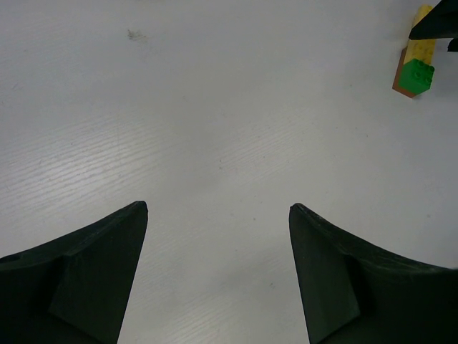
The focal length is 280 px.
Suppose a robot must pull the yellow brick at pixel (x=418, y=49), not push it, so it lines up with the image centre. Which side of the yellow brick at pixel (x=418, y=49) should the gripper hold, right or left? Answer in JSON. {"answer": "left"}
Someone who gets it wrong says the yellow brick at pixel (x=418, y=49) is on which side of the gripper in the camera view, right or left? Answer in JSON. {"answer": "left"}
